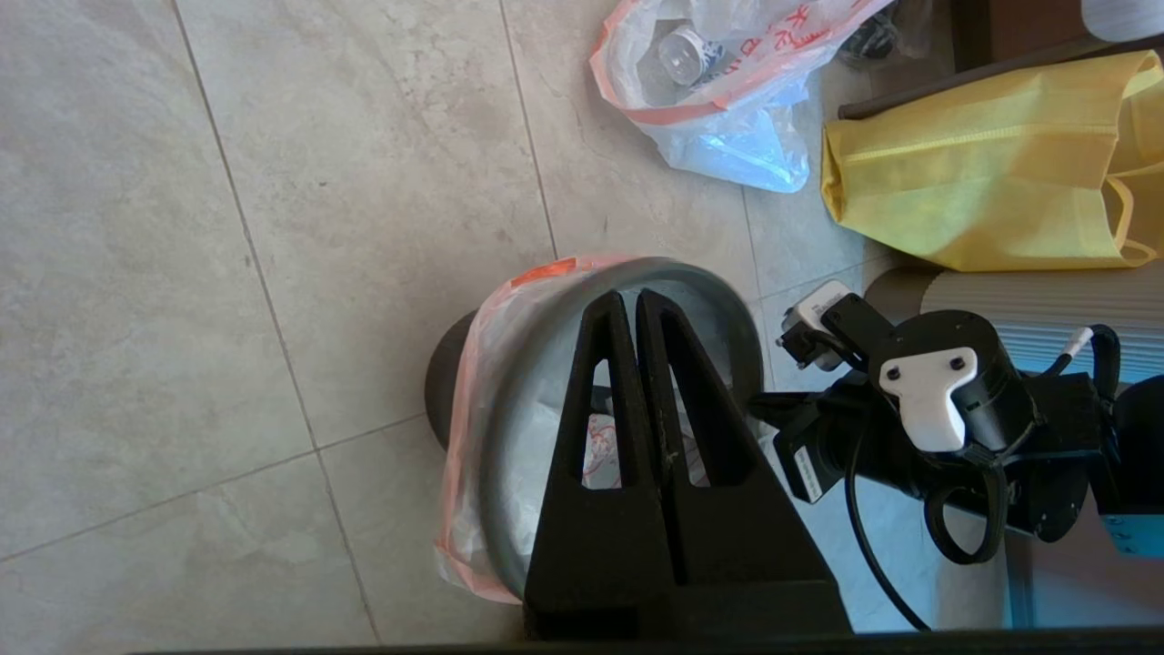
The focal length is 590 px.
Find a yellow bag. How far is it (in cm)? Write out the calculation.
Location: (982, 164)
Edges: (991, 76), (996, 271)
Size in pixels = √((996 - 991)² + (271 - 76)²) = 195 px
Real size ≈ 24.8 cm
Depth = focal length · real size / size in pixels = 590 · 24.8 / 195 = 75.0 cm
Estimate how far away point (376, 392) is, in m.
0.615
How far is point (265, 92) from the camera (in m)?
0.557
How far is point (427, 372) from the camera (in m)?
0.636
